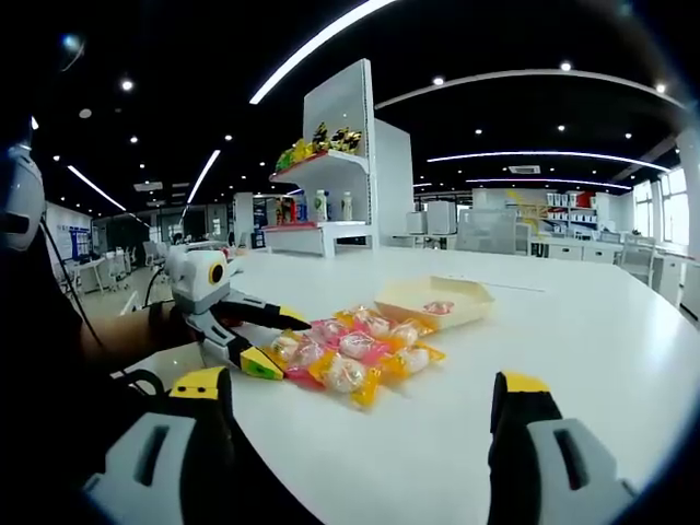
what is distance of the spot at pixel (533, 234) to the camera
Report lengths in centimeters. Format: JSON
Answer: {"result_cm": 197.3}
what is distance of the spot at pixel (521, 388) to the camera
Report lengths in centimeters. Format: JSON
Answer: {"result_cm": 6.8}
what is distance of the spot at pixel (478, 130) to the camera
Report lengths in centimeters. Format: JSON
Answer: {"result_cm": 326.2}
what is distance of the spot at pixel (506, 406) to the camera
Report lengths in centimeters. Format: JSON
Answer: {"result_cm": 6.5}
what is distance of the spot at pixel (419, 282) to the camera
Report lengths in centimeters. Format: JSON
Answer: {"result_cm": 48.1}
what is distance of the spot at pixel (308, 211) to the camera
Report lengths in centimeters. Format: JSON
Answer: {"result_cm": 131.8}
